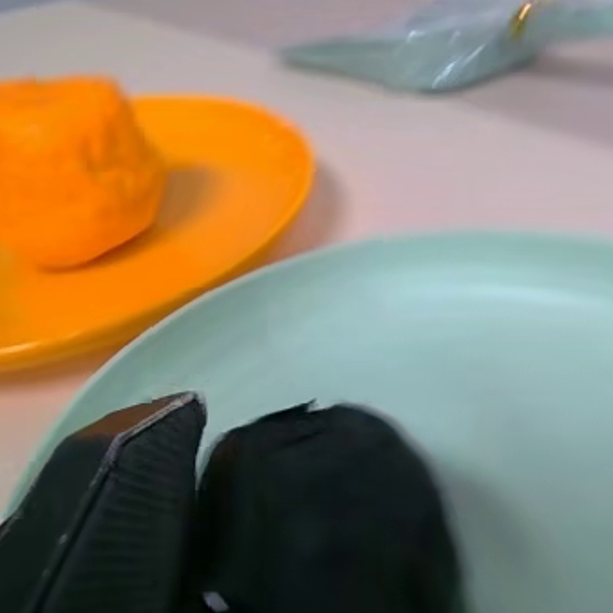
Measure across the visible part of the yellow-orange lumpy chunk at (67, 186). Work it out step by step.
Real span ~ 6.6 cm
Edge pixels: (16, 82), (101, 253)
Span in the image = sqrt((101 - 16)**2 + (253 - 82)**2) = 191 px
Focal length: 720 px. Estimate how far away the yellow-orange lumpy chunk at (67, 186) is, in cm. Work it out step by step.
Depth = focal length * real span / span in the image = 720 * 6.6 / 191 = 24.9 cm
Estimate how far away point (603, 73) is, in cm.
37.2
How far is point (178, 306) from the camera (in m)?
0.207
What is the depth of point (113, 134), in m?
0.240
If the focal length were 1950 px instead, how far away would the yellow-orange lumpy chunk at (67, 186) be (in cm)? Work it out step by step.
Depth = focal length * real span / span in the image = 1950 * 6.6 / 191 = 67.4 cm
